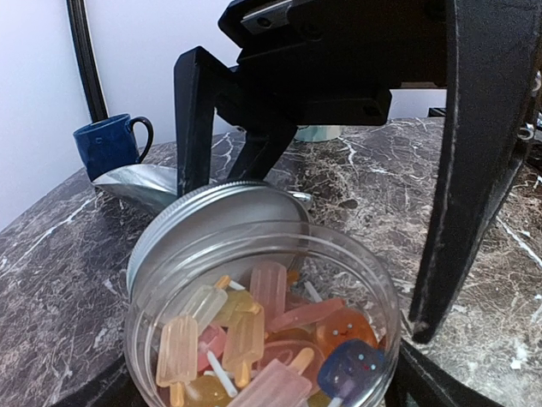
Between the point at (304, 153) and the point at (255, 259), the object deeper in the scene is the point at (304, 153).
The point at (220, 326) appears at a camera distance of 0.092 m.
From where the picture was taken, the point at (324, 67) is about 0.106 m away.
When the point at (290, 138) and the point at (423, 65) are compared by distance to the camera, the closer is the point at (423, 65).
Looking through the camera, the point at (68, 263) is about 0.217 m away.
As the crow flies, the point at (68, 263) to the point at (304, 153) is 0.292 m.
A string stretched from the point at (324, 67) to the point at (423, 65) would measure 0.039 m.
